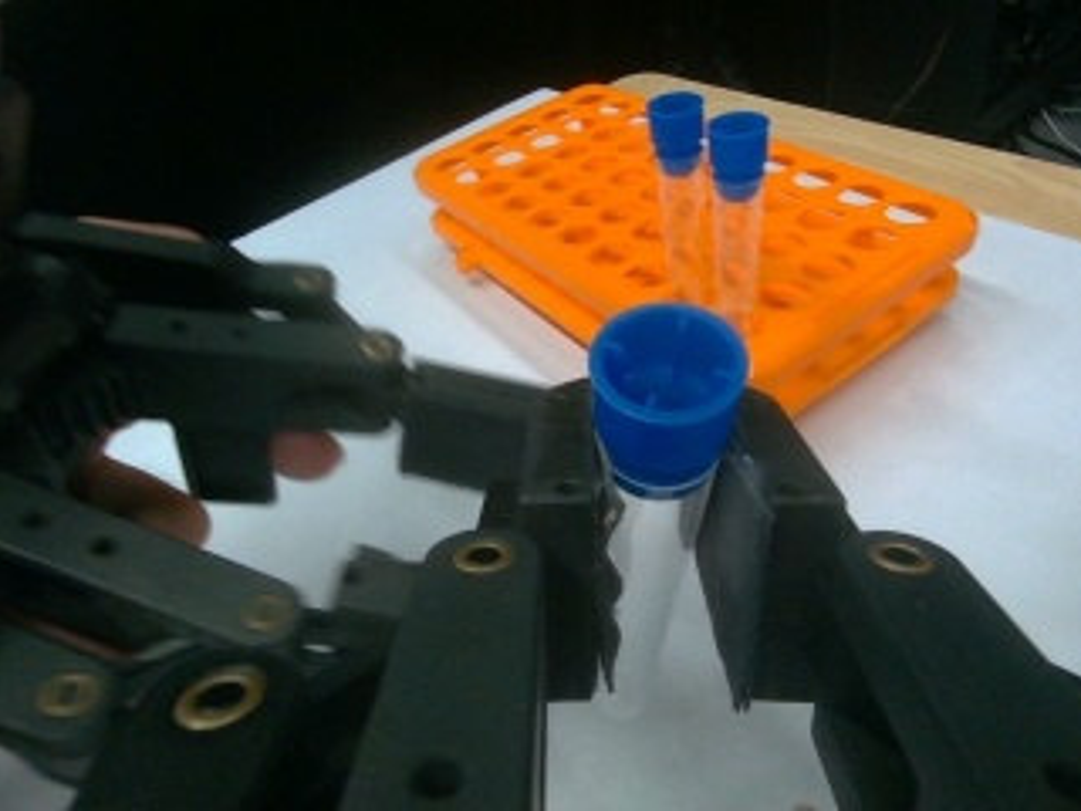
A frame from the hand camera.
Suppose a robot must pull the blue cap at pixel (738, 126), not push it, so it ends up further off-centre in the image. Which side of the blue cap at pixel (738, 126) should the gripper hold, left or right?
right
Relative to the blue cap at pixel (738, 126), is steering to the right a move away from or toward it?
toward
